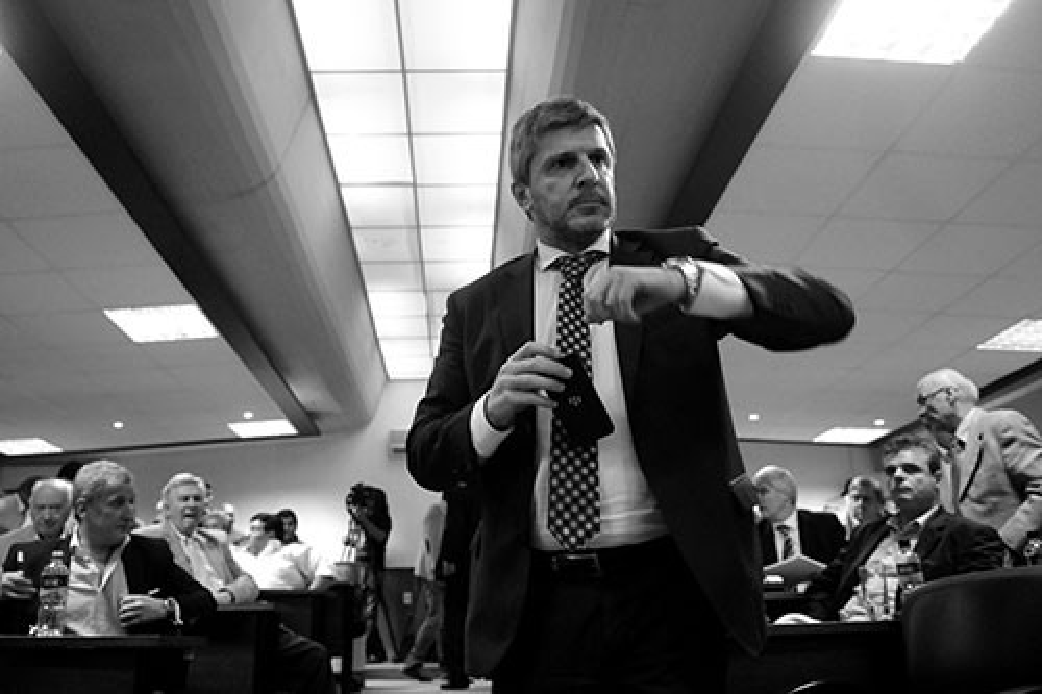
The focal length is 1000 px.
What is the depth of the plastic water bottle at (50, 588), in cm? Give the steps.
Opposite edges: (53, 551), (47, 636)
Actual span: about 24.1 cm
Span in pixels = sqrt((53 - 47)^2 + (636 - 551)^2) = 85 px
Distance from the camera = focal length * actual span / span in pixels = 1000 * 24.1 / 85 = 283.5 cm
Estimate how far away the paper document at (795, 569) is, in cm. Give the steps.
Opposite edges: (768, 576), (822, 562)
Actual span: about 21.7 cm
Span in pixels = sqrt((822 - 768)^2 + (576 - 562)^2) = 56 px
Distance from the camera = focal length * actual span / span in pixels = 1000 * 21.7 / 56 = 387.5 cm
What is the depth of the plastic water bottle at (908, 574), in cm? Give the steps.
Opposite edges: (901, 547), (901, 608)
Actual span: about 16.9 cm
Span in pixels = 608 - 547 = 61 px
Distance from the camera = focal length * actual span / span in pixels = 1000 * 16.9 / 61 = 277.0 cm
